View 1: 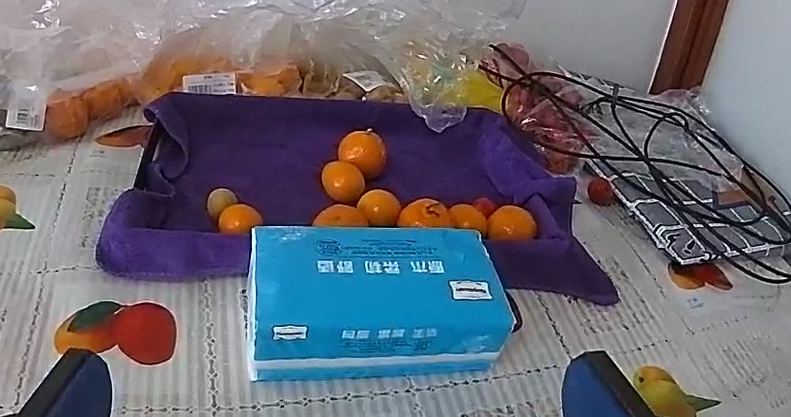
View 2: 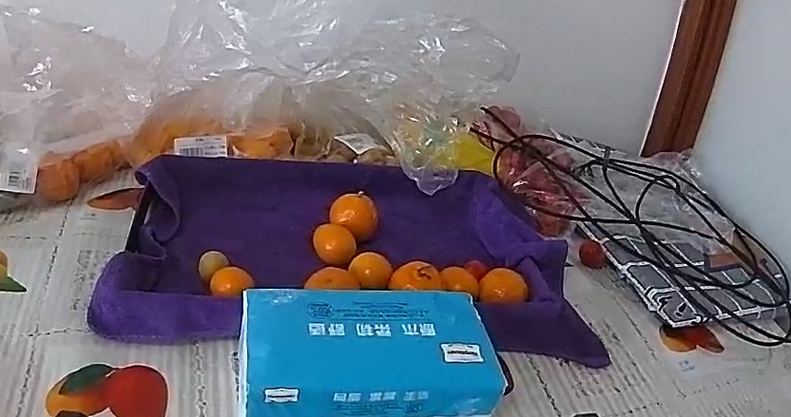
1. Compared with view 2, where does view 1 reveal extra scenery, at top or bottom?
bottom
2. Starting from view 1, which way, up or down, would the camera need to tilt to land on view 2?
up
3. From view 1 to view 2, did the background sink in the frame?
yes
